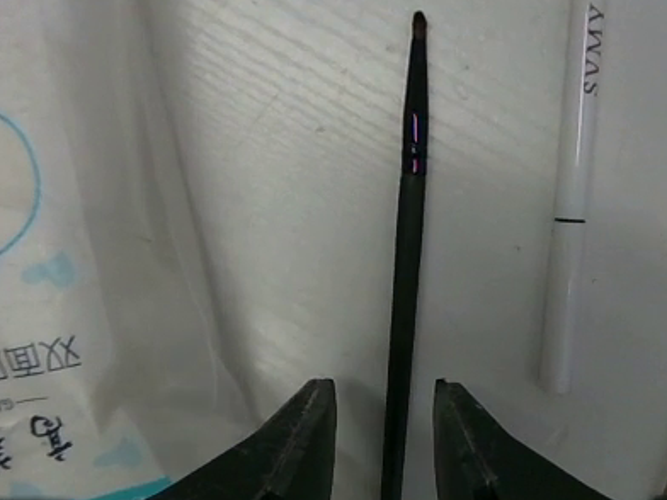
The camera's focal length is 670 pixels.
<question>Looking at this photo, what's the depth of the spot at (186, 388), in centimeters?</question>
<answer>13.8 cm</answer>
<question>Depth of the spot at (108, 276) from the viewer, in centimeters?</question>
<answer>12.7 cm</answer>
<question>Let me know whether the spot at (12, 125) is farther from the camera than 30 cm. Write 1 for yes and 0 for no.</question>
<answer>0</answer>
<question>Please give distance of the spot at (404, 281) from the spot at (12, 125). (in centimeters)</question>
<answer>8.4 cm</answer>
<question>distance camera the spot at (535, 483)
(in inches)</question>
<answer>3.2 in</answer>
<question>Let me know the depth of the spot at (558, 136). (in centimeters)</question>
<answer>15.0 cm</answer>
